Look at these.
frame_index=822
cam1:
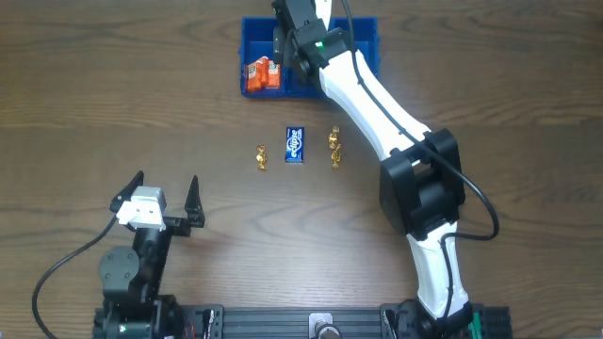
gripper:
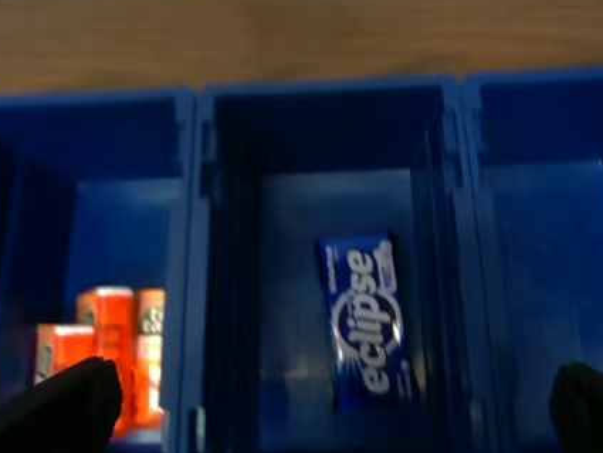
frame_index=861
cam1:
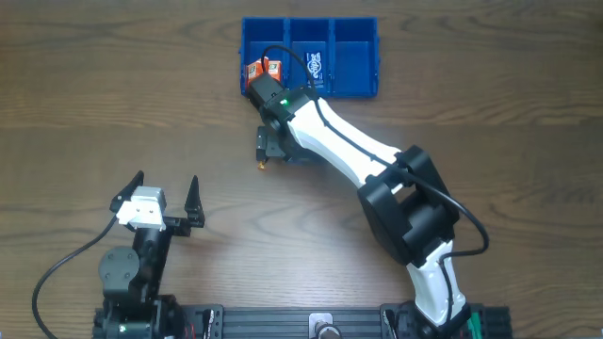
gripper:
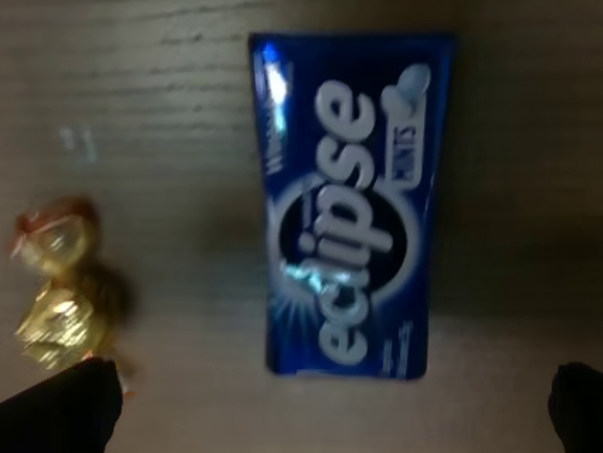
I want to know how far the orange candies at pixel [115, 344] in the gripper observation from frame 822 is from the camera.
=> Roughly 207 millimeters.
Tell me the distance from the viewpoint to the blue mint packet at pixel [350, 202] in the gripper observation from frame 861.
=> That's 87 millimeters.
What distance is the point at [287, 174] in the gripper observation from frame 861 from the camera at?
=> 87 millimeters or so.
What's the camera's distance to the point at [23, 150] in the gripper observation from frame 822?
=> Its depth is about 210 millimeters.
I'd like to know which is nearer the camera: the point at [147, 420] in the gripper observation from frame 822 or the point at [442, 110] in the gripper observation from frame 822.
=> The point at [442, 110] in the gripper observation from frame 822 is closer.
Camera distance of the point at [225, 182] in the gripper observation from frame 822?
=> The camera is 179 millimeters from the point at [225, 182] in the gripper observation from frame 822.
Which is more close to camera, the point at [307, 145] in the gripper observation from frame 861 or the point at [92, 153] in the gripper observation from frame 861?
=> The point at [307, 145] in the gripper observation from frame 861 sits closer.
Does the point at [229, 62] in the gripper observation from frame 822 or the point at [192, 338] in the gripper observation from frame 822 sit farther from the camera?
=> My answer is the point at [229, 62] in the gripper observation from frame 822.
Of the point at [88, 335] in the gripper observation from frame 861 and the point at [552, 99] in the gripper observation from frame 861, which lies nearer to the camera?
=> The point at [552, 99] in the gripper observation from frame 861 is nearer.
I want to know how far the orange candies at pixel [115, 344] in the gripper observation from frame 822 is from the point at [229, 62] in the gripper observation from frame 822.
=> I'd say 163 millimeters.
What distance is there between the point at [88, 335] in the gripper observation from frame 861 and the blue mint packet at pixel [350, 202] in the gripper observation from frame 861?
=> ~79 millimeters
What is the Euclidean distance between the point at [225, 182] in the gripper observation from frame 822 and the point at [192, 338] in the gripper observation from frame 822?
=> Looks like 60 millimeters.
